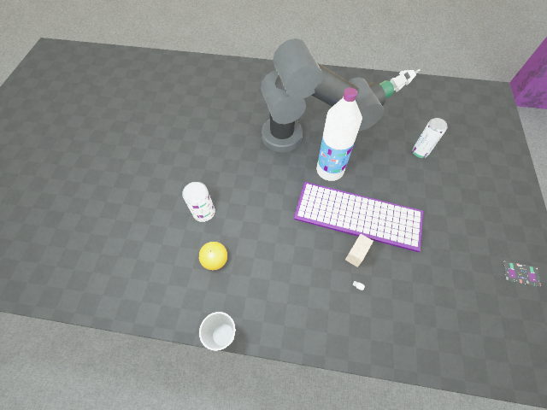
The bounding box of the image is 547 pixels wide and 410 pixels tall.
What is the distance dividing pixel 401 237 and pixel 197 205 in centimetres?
56.6

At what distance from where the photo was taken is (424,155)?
993 millimetres

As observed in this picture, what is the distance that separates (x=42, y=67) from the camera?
4.069 ft

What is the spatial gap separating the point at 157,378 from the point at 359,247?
1144 mm

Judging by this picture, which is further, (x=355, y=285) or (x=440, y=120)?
(x=440, y=120)

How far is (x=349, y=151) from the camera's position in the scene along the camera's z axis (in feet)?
2.81

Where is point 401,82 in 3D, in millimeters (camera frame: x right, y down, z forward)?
(384, -369, 929)

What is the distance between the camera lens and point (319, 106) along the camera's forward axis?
112.3 centimetres

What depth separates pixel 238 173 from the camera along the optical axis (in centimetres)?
98.7

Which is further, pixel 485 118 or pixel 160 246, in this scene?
pixel 485 118

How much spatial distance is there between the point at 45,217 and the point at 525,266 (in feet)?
4.48

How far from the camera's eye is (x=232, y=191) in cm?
95.6

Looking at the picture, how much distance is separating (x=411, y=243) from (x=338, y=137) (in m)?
0.36

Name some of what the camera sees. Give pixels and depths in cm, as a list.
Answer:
- card [521,273]: 82.5 cm
- can [198,201]: 80.4 cm
- box [359,250]: 80.2 cm
- bottle [338,137]: 79.2 cm

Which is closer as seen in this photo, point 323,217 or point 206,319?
point 206,319

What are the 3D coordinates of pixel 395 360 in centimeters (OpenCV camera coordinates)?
(28.8, 36.7, 73.2)

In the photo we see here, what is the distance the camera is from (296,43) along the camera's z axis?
80.5 centimetres

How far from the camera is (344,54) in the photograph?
2.41 metres
